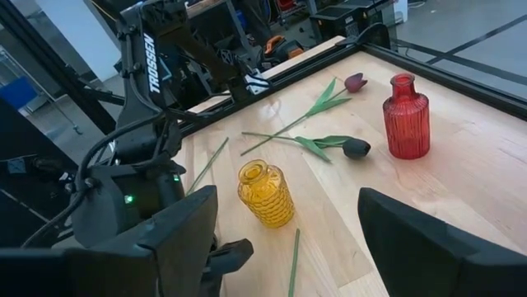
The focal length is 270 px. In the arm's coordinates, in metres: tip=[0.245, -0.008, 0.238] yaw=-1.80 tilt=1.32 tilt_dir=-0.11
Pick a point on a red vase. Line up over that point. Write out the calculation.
Red vase: pixel (405, 107)
Spot straight below the gripper: below the image
Error right in the image ≈ 0.125 m
Error up in the image ≈ 0.250 m
Image right, in the arm's axes = (cos(yaw), sin(yaw)) = (cos(-1.80), sin(-1.80)) = (-0.227, -0.974)
Image up, in the arm's axes = (-sin(yaw), cos(yaw)) = (0.974, -0.227)
Move = error right × image right + error up × image up = 0.125 × (-0.227, -0.974) + 0.250 × (0.974, -0.227) = (0.215, -0.178) m
Target = tip + move = (0.245, -0.008) + (0.215, -0.178) = (0.460, -0.186) m
Distance to move = √(0.215² + (-0.178)²) = 0.279 m
Already lined up (within 0.02 m)? 0.279 ≥ 0.02, so no
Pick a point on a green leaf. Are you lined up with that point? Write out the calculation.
Green leaf: pixel (305, 141)
Spot straight below the gripper: below the image
Error right in the image ≈ -0.034 m
Error up in the image ≈ 0.360 m
Image right, in the arm's axes = (cos(yaw), sin(yaw)) = (cos(-1.80), sin(-1.80)) = (-0.227, -0.974)
Image up, in the arm's axes = (-sin(yaw), cos(yaw)) = (0.974, -0.227)
Move = error right × image right + error up × image up = -0.034 × (-0.227, -0.974) + 0.360 × (0.974, -0.227) = (0.358, -0.049) m
Target = tip + move = (0.245, -0.008) + (0.358, -0.049) = (0.603, -0.057) m
Distance to move = √(0.358² + (-0.049)²) = 0.361 m
Lined up (within 0.02 m)? 0.361 ≥ 0.02, so no
